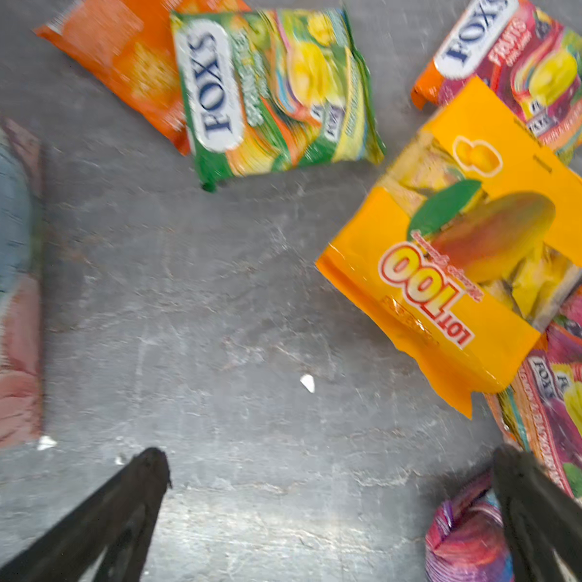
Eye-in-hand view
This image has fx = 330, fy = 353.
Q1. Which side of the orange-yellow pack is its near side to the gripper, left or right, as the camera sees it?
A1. Left

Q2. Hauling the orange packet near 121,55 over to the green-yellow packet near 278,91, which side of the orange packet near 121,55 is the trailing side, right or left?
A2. Left

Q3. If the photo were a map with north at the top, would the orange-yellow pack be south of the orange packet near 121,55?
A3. Yes

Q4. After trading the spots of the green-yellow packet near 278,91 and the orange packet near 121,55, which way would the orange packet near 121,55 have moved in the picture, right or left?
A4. Right

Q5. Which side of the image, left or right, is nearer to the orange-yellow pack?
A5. Right

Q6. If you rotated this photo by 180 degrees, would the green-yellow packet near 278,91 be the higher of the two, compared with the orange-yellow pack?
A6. No

